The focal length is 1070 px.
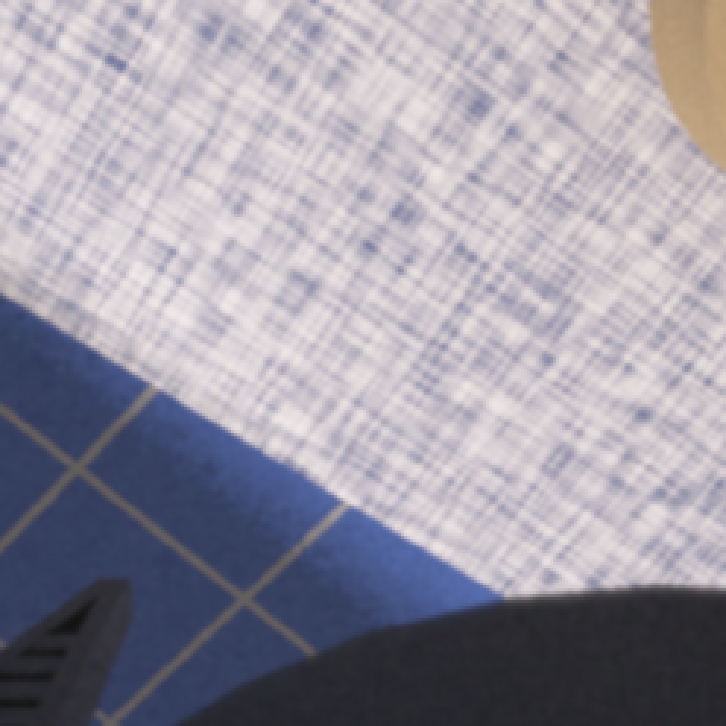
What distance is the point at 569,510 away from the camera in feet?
0.887

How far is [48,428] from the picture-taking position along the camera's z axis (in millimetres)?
268

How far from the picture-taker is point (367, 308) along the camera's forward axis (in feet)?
0.829

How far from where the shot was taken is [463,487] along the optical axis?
269 millimetres

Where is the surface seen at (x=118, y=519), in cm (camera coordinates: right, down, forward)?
(-6.2, 4.0, 27.7)

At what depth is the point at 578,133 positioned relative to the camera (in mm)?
236

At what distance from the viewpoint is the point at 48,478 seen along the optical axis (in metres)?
0.273

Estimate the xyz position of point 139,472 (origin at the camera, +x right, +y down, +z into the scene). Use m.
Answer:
(-0.056, 0.027, 0.272)

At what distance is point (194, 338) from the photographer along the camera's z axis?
257 mm

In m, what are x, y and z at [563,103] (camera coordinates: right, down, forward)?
(0.044, -0.057, 0.234)

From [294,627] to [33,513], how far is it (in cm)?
7.3

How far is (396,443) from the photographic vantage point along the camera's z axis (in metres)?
0.265

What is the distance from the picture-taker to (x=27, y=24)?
0.762 feet
